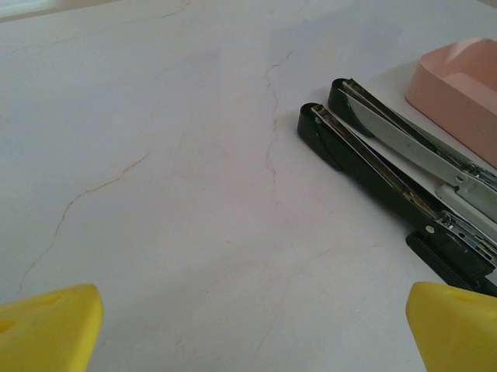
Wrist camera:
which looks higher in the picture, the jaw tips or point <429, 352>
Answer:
In the picture, the jaw tips appear higher than point <429, 352>.
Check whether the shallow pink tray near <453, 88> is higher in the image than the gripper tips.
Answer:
Yes.
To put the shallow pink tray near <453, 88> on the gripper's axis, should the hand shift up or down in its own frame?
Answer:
Move up.
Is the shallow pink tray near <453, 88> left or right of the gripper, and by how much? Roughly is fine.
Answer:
My estimate is 19 centimetres to the right.
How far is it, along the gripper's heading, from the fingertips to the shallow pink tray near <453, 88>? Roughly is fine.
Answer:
Roughly 22 centimetres.
